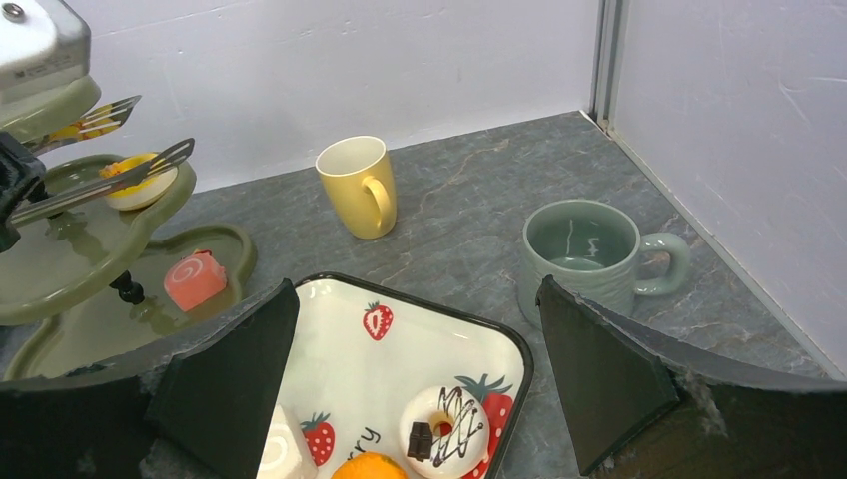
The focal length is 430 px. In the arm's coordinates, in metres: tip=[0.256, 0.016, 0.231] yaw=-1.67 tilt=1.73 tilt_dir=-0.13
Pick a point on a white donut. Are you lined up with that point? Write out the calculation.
White donut: at (442, 403)
Spot straight below the gripper: below the image
Error right in the image ≈ -0.016 m
Error up in the image ≈ 0.057 m
Image right, in the arm's axes = (cos(yaw), sin(yaw)) = (cos(-1.67), sin(-1.67)) = (-0.099, -0.995)
Image up, in the arm's axes = (-sin(yaw), cos(yaw)) = (0.995, -0.099)
Move = error right × image right + error up × image up = -0.016 × (-0.099, -0.995) + 0.057 × (0.995, -0.099) = (0.058, 0.010) m
Goal = tip + move = (0.256, 0.016) + (0.058, 0.010) = (0.314, 0.026) m
Distance to move = √(0.058² + 0.010²) = 0.059 m
Lined up (within 0.02 m)? 0.059 ≥ 0.02, so no
